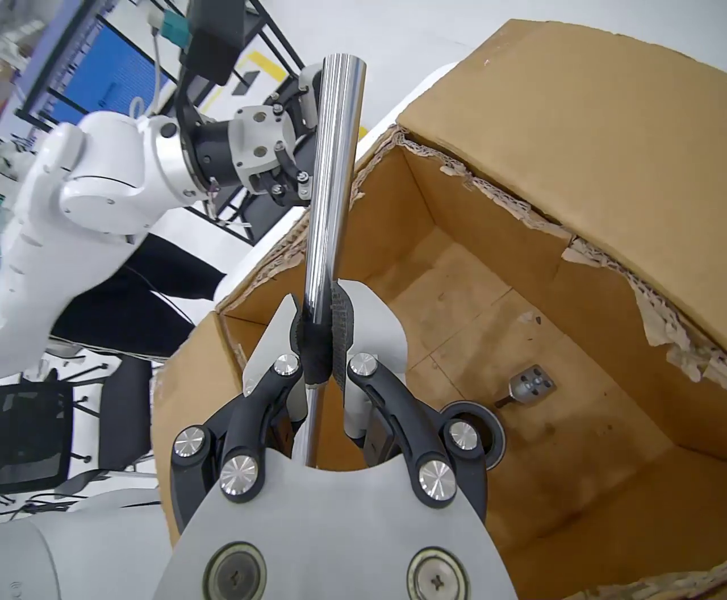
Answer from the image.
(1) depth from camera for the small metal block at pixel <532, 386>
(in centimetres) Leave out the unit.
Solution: 22.8
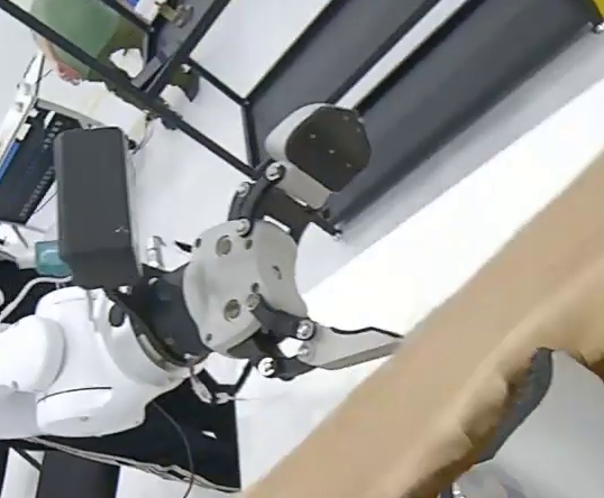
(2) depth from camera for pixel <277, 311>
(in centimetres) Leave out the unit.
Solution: 27.5
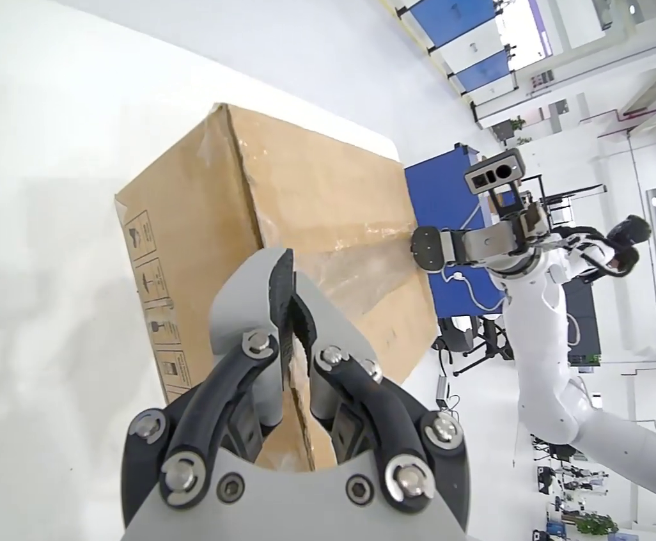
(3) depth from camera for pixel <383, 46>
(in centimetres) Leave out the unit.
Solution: 325.7
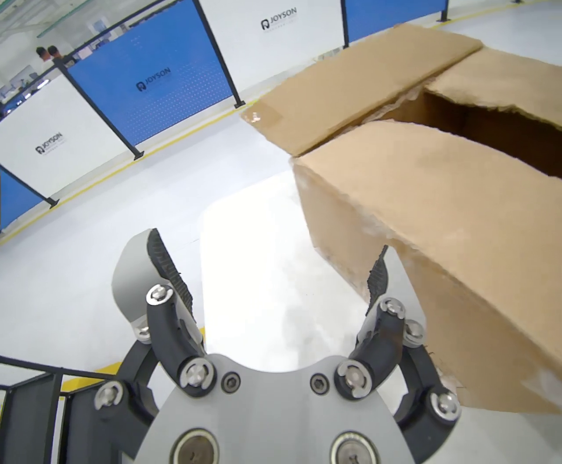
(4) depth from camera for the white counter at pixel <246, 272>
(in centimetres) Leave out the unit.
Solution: 33.8
